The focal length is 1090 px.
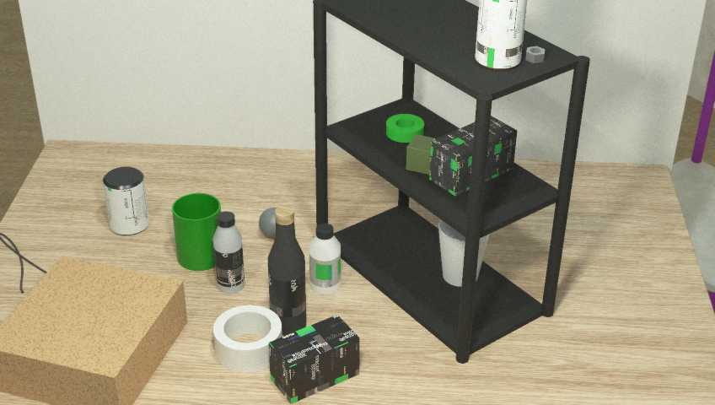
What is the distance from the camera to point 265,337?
1718 millimetres

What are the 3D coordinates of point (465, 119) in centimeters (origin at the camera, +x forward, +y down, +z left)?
(221.2, -16.9, -21.9)

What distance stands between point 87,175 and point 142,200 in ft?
0.811

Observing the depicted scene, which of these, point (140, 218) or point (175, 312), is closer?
point (175, 312)

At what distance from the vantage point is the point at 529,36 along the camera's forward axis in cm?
163.6

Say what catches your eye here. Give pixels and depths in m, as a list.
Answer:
- cube [419, 154]: 1.736 m

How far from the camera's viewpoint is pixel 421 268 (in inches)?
75.92

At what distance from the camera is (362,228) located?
2028 mm

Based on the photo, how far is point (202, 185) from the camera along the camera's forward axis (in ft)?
7.099

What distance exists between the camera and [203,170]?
7.251 ft

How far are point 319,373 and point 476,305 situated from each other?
329mm

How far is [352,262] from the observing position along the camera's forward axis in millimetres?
1942

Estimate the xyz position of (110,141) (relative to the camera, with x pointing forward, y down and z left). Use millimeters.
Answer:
(2298, -129, 524)

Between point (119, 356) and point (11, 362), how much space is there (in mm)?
167

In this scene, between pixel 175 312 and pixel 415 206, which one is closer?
pixel 175 312

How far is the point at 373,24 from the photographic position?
5.471 ft

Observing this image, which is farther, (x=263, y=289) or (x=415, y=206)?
(x=415, y=206)

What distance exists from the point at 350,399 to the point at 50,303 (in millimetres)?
499
